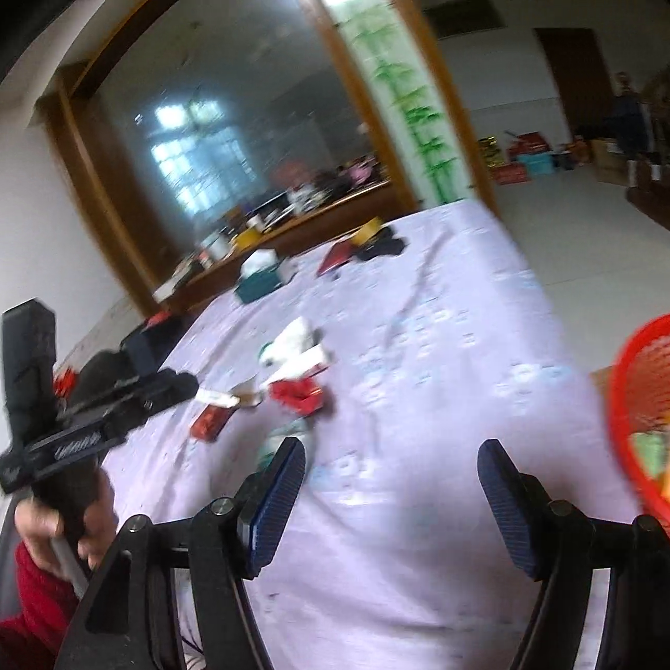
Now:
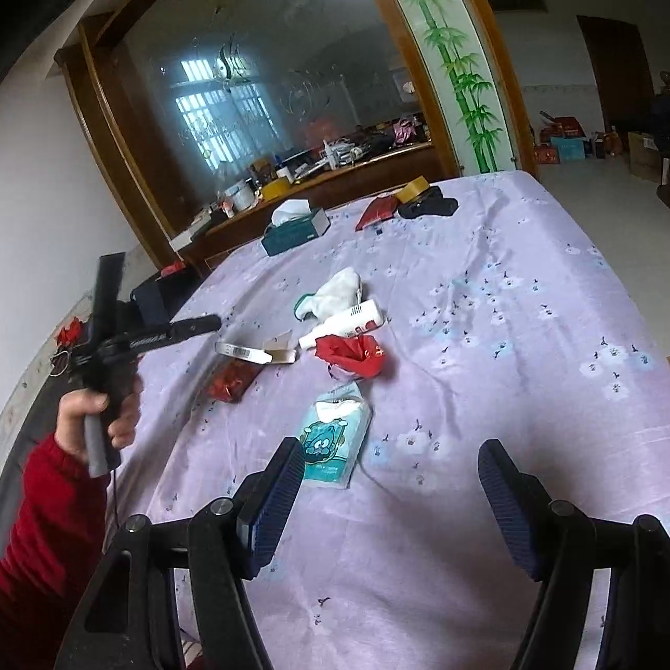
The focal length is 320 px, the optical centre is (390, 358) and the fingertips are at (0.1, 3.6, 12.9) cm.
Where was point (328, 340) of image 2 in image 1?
[278, 384]
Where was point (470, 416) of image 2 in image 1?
[392, 441]
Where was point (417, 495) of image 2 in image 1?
[346, 509]
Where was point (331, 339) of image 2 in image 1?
[280, 383]
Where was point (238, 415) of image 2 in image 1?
[214, 452]
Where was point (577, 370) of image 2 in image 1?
[489, 391]
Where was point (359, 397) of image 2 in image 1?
[304, 430]
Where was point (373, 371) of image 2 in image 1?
[312, 408]
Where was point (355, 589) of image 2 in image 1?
[299, 586]
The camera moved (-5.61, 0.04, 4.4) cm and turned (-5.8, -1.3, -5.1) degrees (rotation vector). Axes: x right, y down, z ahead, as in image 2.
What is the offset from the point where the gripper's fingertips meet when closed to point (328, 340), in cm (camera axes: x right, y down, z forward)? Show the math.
Same point in image 1: (278, 384)
Lens distortion: too large to triangulate
Depth ≈ 29.4 cm
Right of the camera = (x − centre x) × depth ÷ focal length = (328 − 390) × 29.4 ÷ 320 = -5.7 cm
Down from the camera = (y − centre y) × depth ÷ focal length = (340 − 358) × 29.4 ÷ 320 = -1.7 cm
From the fingertips = (right, down, depth) − fingertips = (-5.7, -1.7, 29.4) − (0.1, 3.6, 12.9) = (-5.8, -5.3, 16.5) cm
Between the fingers? no
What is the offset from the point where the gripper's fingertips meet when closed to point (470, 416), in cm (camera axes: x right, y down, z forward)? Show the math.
Same point in image 1: (392, 441)
Lens distortion: small
Without the rotation = (392, 441) rotated by (5.8, 1.3, 5.1) degrees = (393, 407)
Parallax in x = 393 − 470 = -77 px
Pixels from centre = 393 − 390 = 3 px
Depth = (focal length × move right − pixels from centre × move ahead) ÷ parallax = (320 × (-5.61) − 3 × 4.4) ÷ (-77) = (-1795.2 − 13.2) ÷ (-77) = -1808.4 ÷ (-77) = 23.5 cm
Right of the camera ≈ 6.1 cm
Down from the camera ≈ 4.4 cm
From the fingertips = (right, down, depth) − fingertips = (6.1, 4.4, 23.5) − (0.1, 3.6, 12.9) = (6.0, 0.8, 10.6) cm
Between the fingers? no
